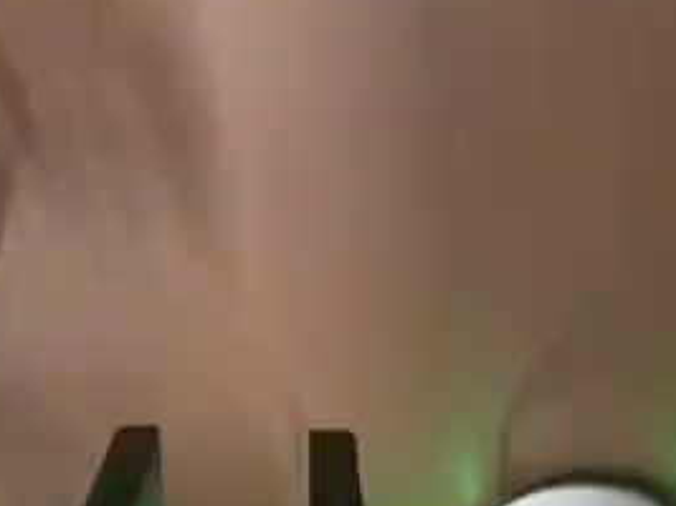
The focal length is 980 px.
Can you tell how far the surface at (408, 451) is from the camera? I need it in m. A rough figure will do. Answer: It's roughly 0.69 meters from the lens.
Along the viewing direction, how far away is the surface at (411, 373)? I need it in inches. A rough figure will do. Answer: Depth: 26 inches.
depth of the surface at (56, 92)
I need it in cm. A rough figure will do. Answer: 54 centimeters.
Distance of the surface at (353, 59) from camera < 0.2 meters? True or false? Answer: False
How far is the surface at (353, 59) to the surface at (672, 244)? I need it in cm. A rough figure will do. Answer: Estimated: 22 centimeters.
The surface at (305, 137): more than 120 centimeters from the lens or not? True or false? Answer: False
